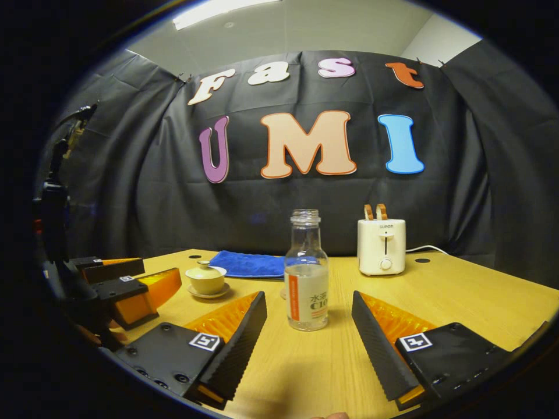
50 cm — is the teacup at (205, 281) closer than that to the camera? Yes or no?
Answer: Yes.
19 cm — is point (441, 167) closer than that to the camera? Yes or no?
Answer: No.
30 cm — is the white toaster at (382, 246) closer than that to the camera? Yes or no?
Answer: No.
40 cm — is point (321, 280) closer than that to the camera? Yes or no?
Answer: Yes.
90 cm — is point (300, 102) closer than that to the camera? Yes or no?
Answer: Yes.
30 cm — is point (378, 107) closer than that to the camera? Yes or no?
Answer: No.
